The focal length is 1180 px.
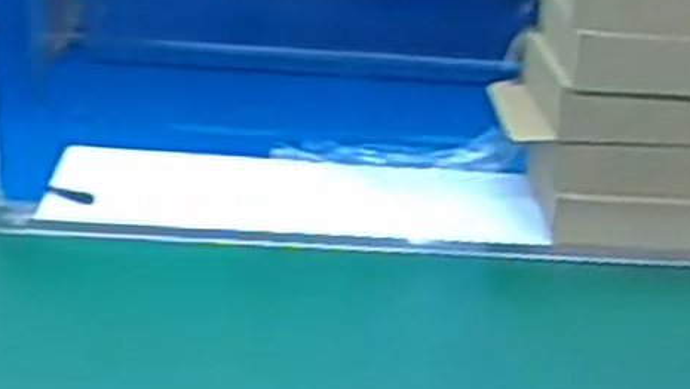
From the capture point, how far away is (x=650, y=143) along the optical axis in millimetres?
1679

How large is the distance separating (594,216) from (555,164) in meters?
0.102

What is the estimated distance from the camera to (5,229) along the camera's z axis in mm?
1609

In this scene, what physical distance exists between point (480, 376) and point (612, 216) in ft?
1.420

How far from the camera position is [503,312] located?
80.76 inches

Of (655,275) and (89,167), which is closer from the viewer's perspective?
(89,167)

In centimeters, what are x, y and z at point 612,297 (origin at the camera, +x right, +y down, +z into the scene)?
(46.3, 17.9, 202.7)

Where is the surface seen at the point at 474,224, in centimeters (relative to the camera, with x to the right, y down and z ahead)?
(19.7, 4.6, 178.7)

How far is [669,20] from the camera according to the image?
1.616 metres

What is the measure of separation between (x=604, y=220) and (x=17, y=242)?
0.838 metres

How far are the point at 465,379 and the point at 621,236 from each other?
0.428m

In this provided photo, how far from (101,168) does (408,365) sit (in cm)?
61.9

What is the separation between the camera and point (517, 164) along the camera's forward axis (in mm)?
1908

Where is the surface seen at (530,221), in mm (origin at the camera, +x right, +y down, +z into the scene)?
(282, 42, 1779)

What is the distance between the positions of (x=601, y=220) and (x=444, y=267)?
386 mm

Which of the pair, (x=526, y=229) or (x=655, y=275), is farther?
(x=655, y=275)

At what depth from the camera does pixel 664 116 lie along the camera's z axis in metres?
1.669

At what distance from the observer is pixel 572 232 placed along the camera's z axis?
1.756m

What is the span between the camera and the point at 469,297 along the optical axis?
81.29 inches

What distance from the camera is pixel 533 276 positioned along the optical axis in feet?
6.686
